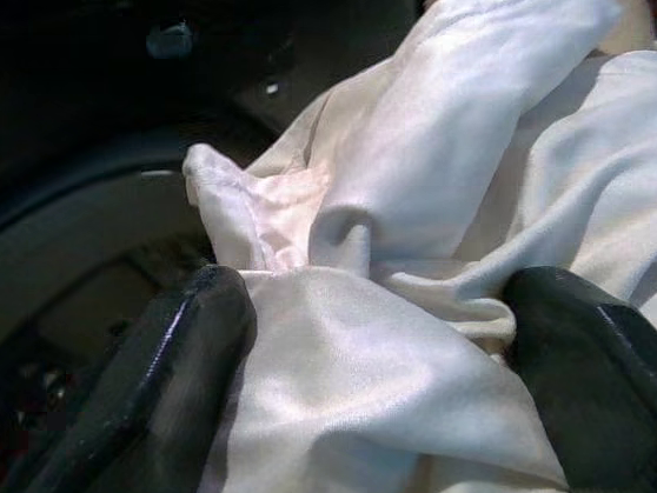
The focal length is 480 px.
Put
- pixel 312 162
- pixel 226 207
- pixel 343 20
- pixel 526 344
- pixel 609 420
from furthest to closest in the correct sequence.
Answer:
pixel 343 20 → pixel 312 162 → pixel 226 207 → pixel 526 344 → pixel 609 420

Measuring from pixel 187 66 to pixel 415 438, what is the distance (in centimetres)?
28.2

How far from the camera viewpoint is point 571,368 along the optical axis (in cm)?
7.6

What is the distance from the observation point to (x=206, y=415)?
0.254 feet

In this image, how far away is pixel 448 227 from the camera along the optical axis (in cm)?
10.3

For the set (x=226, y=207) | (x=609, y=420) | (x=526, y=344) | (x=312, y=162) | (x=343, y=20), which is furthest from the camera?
(x=343, y=20)

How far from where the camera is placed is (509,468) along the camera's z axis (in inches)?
2.93

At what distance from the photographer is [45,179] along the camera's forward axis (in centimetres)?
37.7

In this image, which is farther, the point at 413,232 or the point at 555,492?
the point at 413,232

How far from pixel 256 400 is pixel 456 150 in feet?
0.217

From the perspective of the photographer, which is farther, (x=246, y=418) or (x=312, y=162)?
(x=312, y=162)

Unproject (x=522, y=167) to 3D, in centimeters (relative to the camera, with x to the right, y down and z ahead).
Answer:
(4.5, -1.8, 10.9)

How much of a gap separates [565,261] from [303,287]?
0.186 ft

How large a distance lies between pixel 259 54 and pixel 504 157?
0.631ft

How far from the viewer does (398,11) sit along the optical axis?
21.7 cm

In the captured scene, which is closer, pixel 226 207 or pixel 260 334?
pixel 260 334

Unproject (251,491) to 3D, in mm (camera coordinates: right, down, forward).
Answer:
(-11, 37, 71)

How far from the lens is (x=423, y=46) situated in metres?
0.131

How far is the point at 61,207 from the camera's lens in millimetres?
394

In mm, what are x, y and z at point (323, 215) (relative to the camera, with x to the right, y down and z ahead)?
(-1, -6, 100)

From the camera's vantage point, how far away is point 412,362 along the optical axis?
0.076 metres

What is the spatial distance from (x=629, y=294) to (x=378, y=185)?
0.179 feet

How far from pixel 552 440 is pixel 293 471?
1.77 inches
